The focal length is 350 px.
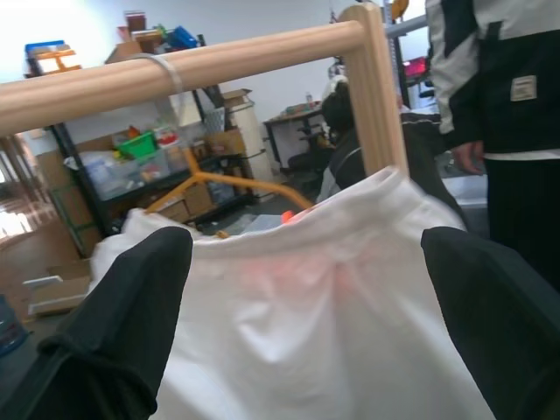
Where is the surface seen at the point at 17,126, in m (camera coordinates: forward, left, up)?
(0.195, 0.150, 0.049)

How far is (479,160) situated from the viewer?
84.6 centimetres

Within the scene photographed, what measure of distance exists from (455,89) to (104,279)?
92.9 centimetres

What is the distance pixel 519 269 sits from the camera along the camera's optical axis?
0.071 metres

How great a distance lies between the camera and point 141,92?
0.227 m

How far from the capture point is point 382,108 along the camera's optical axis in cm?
32.9

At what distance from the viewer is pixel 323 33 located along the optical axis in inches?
11.81

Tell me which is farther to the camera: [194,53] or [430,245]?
[194,53]

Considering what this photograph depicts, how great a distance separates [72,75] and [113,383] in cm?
20.9

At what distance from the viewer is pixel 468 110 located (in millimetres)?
817

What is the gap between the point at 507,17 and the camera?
0.677 meters

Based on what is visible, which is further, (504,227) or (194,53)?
(504,227)

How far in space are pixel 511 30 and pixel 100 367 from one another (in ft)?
2.867

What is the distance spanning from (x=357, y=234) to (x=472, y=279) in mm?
144

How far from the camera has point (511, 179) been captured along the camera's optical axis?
81.2 centimetres

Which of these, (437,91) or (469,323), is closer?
(469,323)

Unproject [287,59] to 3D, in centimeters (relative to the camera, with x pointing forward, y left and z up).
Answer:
(28.5, -0.5, 12.7)
